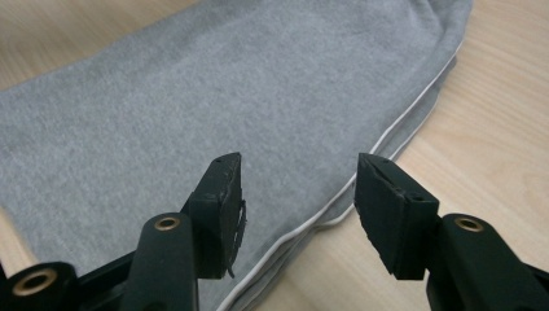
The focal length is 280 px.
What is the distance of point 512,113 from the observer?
203mm

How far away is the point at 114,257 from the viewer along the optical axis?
0.501ft

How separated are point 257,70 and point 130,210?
135 millimetres

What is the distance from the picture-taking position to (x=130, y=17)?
27.0 cm

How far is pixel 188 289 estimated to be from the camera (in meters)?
0.05

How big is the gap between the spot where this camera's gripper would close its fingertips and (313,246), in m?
0.06

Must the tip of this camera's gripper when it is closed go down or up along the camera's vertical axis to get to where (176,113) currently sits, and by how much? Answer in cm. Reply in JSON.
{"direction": "up", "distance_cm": 3.7}

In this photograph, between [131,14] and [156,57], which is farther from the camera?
[131,14]

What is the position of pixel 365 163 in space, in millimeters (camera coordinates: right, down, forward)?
(29, 3, 90)

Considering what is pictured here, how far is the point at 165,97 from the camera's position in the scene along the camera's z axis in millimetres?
210

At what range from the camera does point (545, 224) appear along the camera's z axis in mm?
160

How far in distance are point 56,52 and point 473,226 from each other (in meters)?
0.32

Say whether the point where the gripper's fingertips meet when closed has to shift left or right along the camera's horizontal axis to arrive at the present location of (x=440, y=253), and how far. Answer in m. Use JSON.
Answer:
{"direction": "right", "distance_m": 0.029}

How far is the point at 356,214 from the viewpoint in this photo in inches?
6.46

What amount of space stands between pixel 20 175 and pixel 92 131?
0.162 ft

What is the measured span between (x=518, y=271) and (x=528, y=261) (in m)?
0.14

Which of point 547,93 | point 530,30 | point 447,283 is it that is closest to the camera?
point 447,283

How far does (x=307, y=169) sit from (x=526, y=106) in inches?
6.84

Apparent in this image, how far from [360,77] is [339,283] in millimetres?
154

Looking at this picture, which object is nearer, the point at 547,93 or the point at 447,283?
the point at 447,283

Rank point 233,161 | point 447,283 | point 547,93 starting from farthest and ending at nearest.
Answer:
point 547,93 → point 233,161 → point 447,283

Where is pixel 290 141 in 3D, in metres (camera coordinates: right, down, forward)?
(0.011, -0.009, 0.189)

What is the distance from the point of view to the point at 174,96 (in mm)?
210

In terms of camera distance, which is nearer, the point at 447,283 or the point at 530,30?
the point at 447,283

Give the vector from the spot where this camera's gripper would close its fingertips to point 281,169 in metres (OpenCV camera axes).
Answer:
(-0.004, 0.002, 0.066)

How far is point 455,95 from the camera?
21.4cm

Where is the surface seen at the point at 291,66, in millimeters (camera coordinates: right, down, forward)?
(14, -71, 225)
